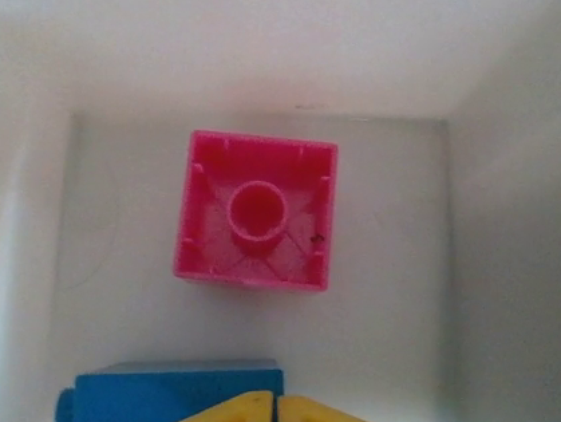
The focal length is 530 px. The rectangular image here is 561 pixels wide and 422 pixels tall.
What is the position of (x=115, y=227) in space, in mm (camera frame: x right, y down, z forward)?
(-42, 4, 133)

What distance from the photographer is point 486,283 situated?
4.82 inches

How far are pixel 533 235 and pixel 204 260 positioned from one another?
72 millimetres

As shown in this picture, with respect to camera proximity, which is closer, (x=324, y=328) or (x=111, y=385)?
(x=111, y=385)

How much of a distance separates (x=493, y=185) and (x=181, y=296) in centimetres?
7.7

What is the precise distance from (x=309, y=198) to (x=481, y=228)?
41 mm

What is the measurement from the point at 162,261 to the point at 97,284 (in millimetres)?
17

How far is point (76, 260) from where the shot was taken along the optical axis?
0.131 m

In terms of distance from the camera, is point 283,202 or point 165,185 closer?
point 283,202

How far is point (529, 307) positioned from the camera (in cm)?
10.4

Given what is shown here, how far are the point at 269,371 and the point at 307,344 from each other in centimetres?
2.7

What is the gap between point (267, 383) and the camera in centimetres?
10.0

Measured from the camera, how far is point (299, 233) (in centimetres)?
13.1

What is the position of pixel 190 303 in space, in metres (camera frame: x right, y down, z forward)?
(-0.022, 0.023, 0.129)

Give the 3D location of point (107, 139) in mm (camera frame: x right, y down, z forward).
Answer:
(-45, -19, 138)

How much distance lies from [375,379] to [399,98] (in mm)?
68

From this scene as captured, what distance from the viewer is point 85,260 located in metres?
0.131

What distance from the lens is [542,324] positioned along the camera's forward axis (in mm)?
99

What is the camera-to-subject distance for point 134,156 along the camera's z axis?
0.450 feet

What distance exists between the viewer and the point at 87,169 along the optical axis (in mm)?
136

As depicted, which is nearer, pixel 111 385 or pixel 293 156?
pixel 111 385
